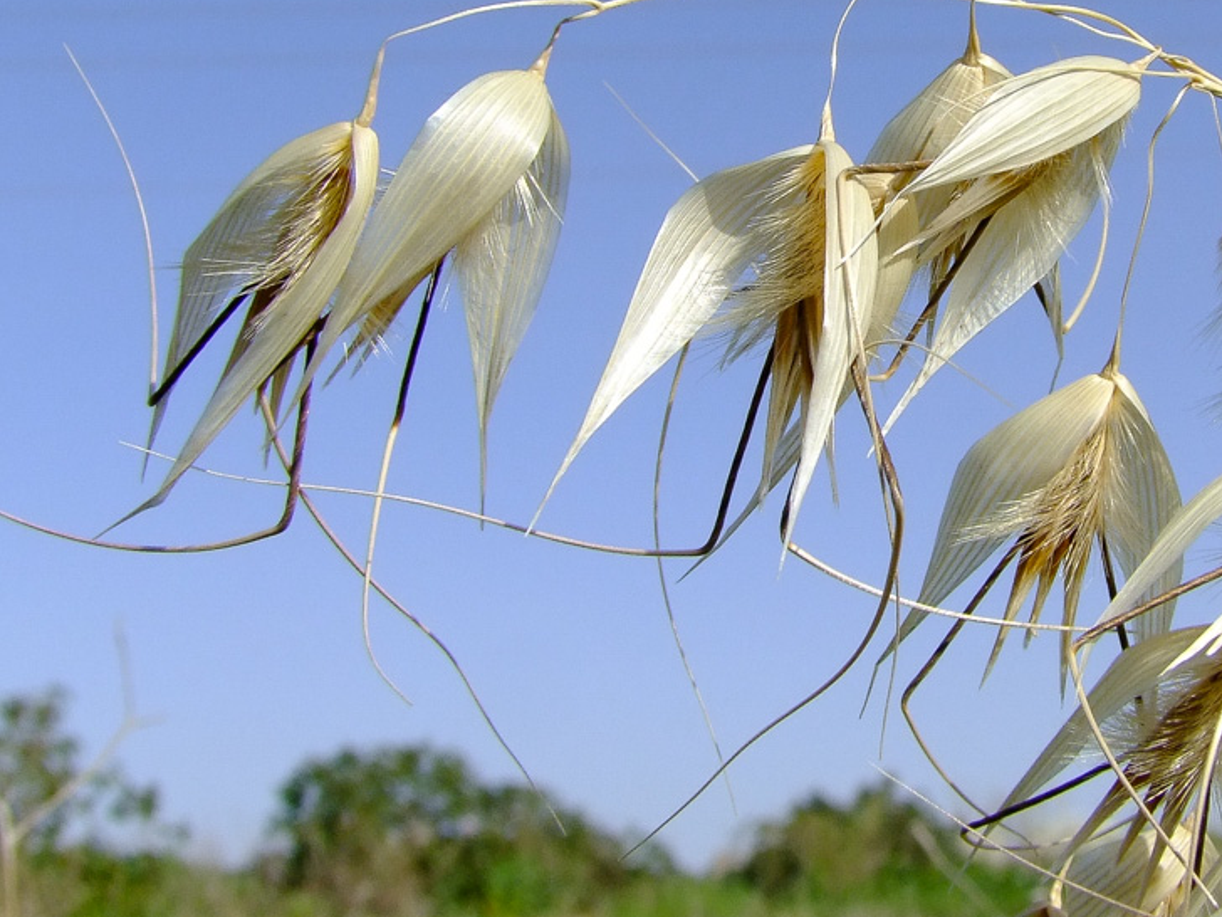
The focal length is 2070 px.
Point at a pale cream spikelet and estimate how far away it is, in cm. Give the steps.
Pixel: (761, 294)
Edge pixels: (558, 482), (826, 120)
Size in the image = sqrt((826 - 558)**2 + (482 - 120)**2) = 450 px
True size ~ 2.7 cm
Depth = focal length * true size / size in the image = 2070 * 2.7 / 450 = 12.4 cm
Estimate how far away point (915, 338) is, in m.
0.131
